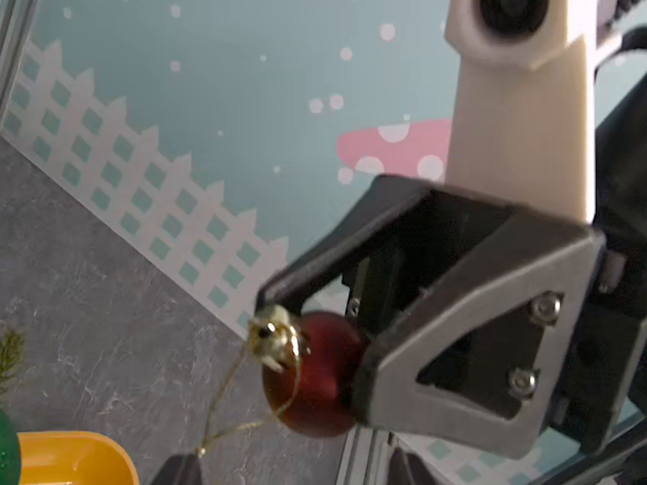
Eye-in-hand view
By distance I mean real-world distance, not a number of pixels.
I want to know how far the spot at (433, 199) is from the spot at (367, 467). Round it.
Around 65cm, point to point.
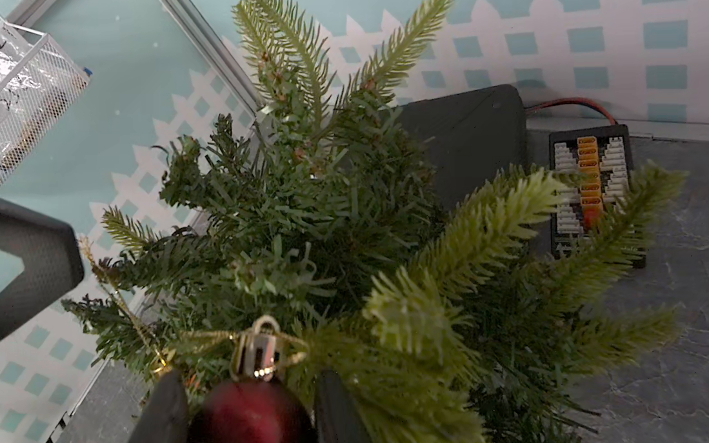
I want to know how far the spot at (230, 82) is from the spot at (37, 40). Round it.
Around 41cm, point to point.
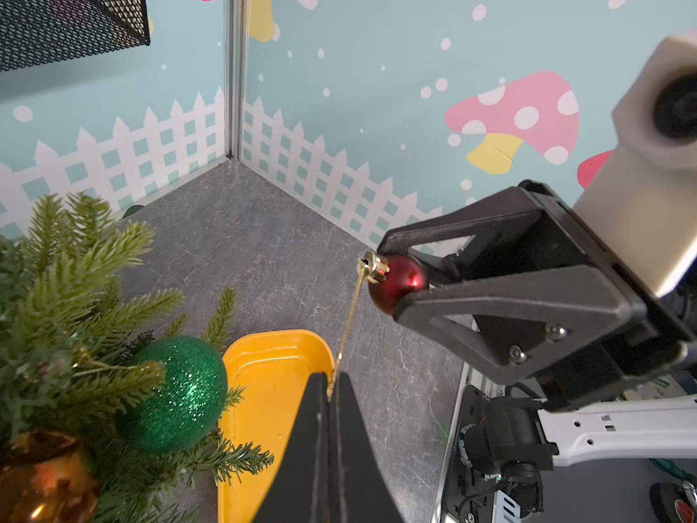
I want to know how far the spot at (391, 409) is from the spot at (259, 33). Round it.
Around 73cm, point to point.
